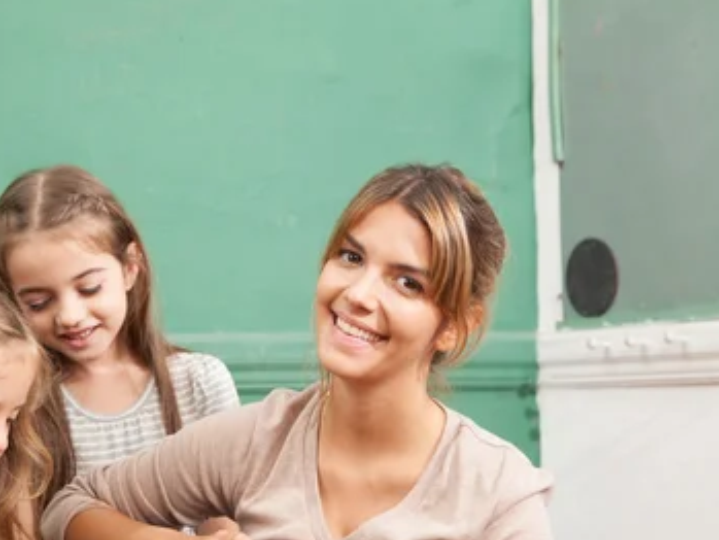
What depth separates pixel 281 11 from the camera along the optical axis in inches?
109

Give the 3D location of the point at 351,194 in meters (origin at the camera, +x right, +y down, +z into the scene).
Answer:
(-0.02, -0.16, 2.83)

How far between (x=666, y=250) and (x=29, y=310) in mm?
1234

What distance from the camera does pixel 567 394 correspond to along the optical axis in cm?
286

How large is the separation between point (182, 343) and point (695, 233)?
1.00 metres

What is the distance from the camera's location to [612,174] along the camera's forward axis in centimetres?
279

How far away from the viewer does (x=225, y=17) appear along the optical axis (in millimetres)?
2696

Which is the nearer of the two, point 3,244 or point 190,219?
point 3,244

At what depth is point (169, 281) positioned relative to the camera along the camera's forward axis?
2.62 meters

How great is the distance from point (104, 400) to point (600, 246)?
1.13 meters

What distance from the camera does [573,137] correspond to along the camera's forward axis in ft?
9.54

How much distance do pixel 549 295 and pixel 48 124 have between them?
113cm

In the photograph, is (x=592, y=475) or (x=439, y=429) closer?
(x=439, y=429)

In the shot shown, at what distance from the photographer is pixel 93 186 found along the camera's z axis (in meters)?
2.19

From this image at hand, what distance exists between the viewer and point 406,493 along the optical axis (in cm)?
171

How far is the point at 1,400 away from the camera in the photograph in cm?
160

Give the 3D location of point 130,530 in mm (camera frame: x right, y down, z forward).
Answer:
(-317, 361, 1862)

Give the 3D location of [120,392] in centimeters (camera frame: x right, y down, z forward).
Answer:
(-39, 20, 222)

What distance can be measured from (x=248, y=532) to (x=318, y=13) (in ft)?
4.33

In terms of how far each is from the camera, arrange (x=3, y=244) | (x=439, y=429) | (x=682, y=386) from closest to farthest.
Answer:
(x=439, y=429)
(x=3, y=244)
(x=682, y=386)

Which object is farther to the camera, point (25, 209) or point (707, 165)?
point (707, 165)

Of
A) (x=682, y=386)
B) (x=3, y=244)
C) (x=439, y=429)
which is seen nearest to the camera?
(x=439, y=429)

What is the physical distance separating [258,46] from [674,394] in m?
1.06
